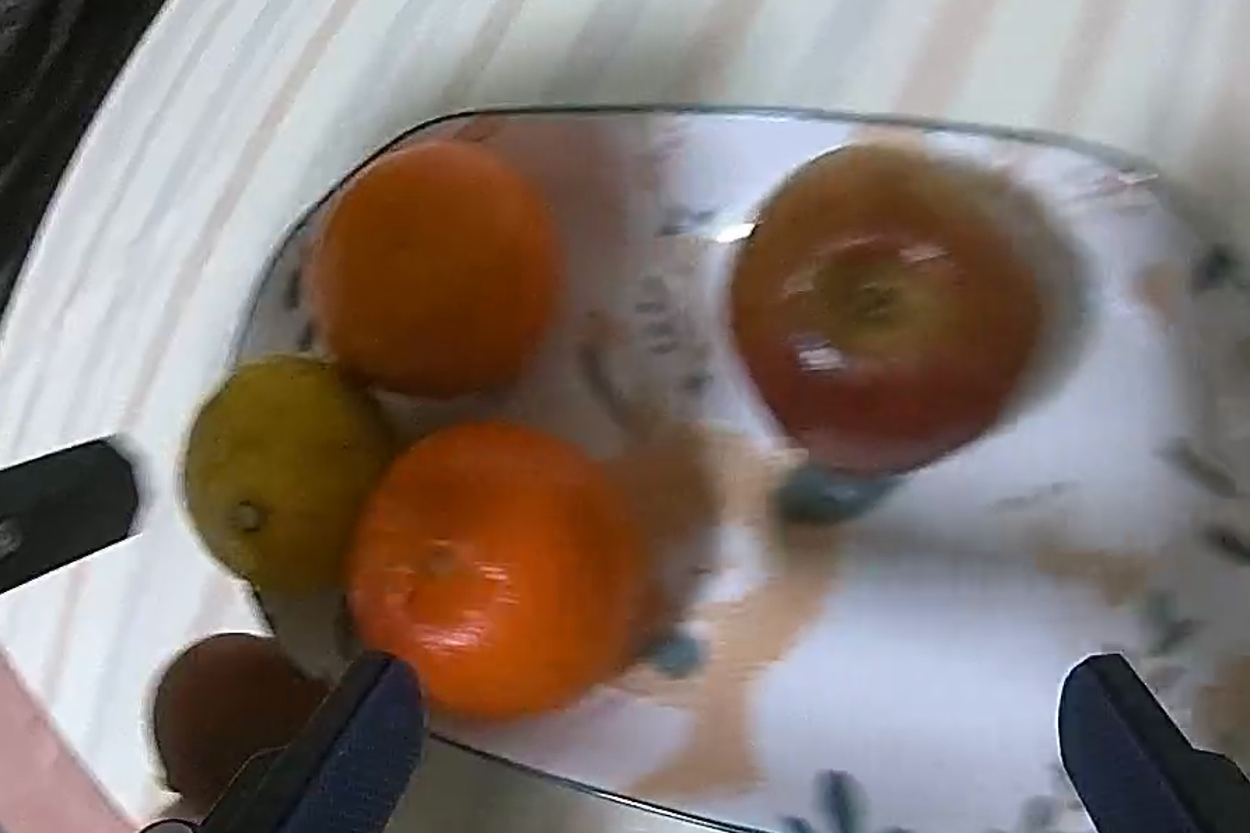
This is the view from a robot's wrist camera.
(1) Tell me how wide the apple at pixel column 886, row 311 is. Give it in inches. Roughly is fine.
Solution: 2 inches
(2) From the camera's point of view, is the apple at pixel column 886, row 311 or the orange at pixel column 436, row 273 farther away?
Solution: The orange
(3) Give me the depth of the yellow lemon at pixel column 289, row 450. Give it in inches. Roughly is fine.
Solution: 7 inches
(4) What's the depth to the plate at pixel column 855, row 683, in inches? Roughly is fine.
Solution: 7 inches
